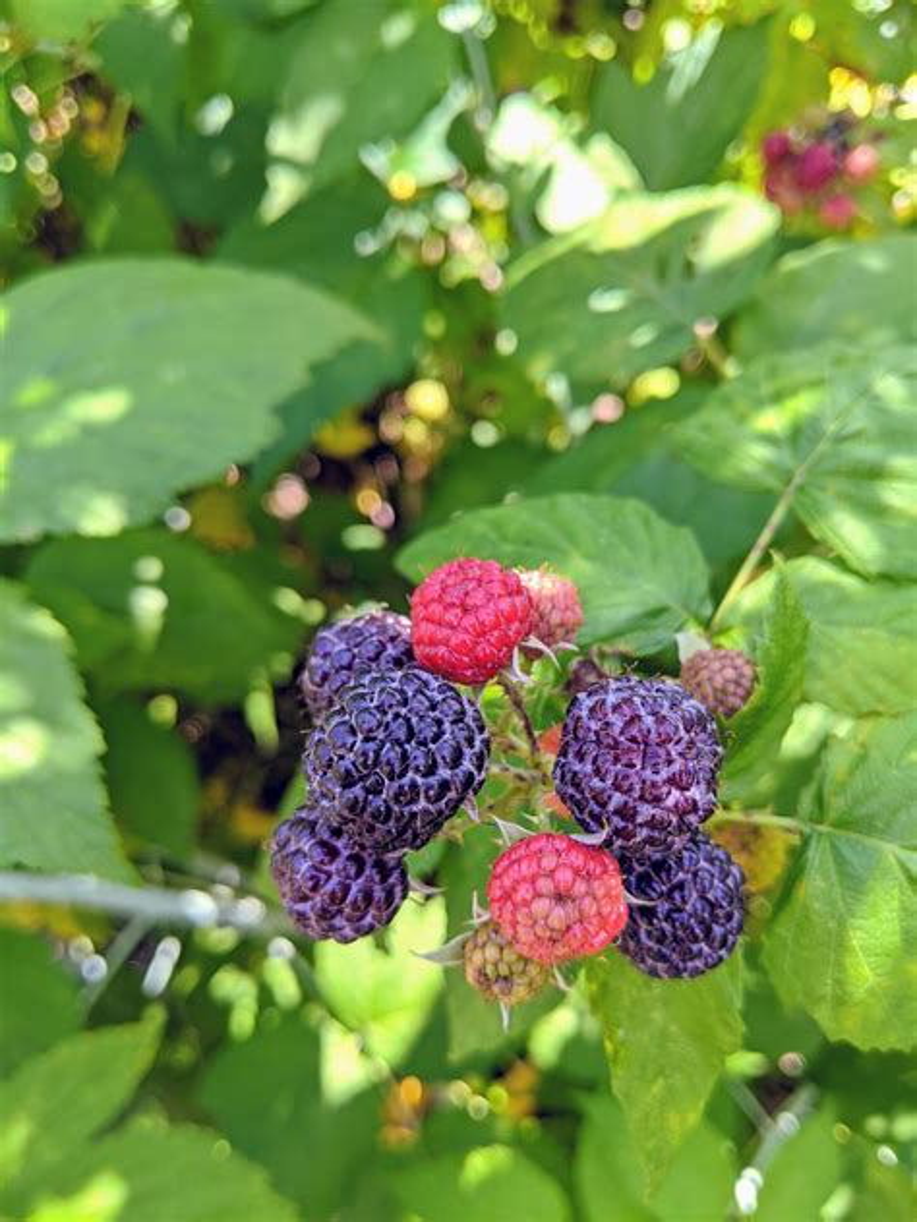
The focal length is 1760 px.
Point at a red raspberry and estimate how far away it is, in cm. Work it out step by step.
Location: (556, 898)
Edge pixels: (492, 874), (625, 921)
Size in the image = sqrt((625 - 492)^2 + (921 - 874)^2) = 141 px
Physical size ≈ 1.1 cm
Distance = focal length * physical size / size in the image = 1760 * 1.1 / 141 = 13.7 cm
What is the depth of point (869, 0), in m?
0.225
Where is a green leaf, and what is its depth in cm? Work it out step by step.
Location: (587, 552)
Edge pixels: (420, 536), (707, 590)
Size in the image = sqrt((707 - 420)^2 + (590 - 536)^2) = 292 px
Physical size ≈ 2.8 cm
Distance = focal length * physical size / size in the image = 1760 * 2.8 / 292 = 16.9 cm
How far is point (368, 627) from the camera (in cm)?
15.3
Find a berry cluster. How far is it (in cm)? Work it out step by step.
Location: (442, 764)
Edge pixels: (302, 695), (739, 872)
Size in the image = sqrt((739 - 302)^2 + (872 - 695)^2) = 471 px
Physical size ≈ 3.8 cm
Distance = focal length * physical size / size in the image = 1760 * 3.8 / 471 = 14.2 cm
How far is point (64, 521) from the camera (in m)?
0.207
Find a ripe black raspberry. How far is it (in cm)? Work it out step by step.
Location: (397, 758)
Edge pixels: (335, 818), (461, 695)
Size in the image = sqrt((461 - 335)^2 + (818 - 695)^2) = 176 px
Physical size ≈ 1.4 cm
Distance = focal length * physical size / size in the image = 1760 * 1.4 / 176 = 14.0 cm
